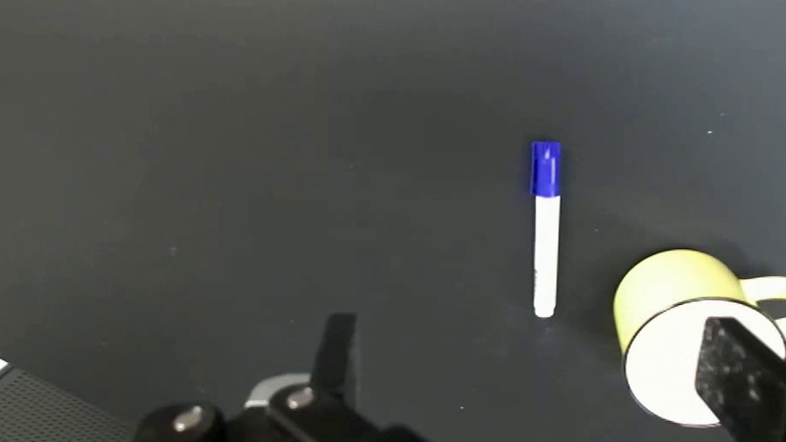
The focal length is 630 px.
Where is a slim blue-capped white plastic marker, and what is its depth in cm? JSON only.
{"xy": [546, 233], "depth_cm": 44.5}
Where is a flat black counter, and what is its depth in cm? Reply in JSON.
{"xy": [247, 168], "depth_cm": 47.1}
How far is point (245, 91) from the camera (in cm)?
44.6
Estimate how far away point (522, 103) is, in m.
0.422
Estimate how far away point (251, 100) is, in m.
0.448
